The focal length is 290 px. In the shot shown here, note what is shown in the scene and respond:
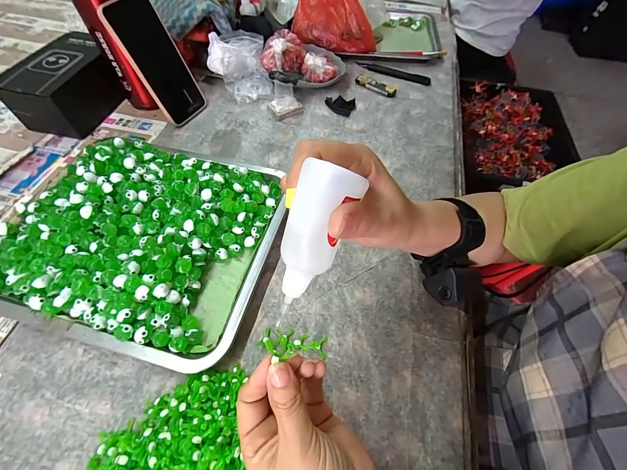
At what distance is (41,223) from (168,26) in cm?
37.0

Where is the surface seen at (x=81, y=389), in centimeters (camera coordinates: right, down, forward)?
(-21.6, 14.3, 26.6)

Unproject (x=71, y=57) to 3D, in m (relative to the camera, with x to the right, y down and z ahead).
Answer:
(-0.372, -0.273, 0.441)

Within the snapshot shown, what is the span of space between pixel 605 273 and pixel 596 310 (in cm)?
2.8

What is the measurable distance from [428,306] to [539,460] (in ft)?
0.460

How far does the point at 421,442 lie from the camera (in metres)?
0.247

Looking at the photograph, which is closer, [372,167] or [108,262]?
[372,167]

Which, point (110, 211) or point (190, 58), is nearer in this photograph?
point (110, 211)

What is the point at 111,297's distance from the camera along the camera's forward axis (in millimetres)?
278

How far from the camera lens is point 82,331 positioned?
274 millimetres

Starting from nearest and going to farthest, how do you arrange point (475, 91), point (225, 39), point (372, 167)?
point (372, 167) < point (225, 39) < point (475, 91)

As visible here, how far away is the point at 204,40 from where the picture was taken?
20.15 inches

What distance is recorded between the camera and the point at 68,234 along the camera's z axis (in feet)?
1.029

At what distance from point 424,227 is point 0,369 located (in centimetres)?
41.3

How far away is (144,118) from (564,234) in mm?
589

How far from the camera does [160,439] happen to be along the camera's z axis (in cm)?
23.7

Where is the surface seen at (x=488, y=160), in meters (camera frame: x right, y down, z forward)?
(0.449, -0.191, 0.736)

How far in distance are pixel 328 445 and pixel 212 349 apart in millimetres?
141

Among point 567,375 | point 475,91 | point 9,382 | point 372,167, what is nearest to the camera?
point 372,167

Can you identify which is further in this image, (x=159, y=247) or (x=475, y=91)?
(x=475, y=91)

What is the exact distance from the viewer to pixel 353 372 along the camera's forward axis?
27.7cm

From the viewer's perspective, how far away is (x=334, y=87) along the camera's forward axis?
531 mm

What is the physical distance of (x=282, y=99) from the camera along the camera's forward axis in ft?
1.623
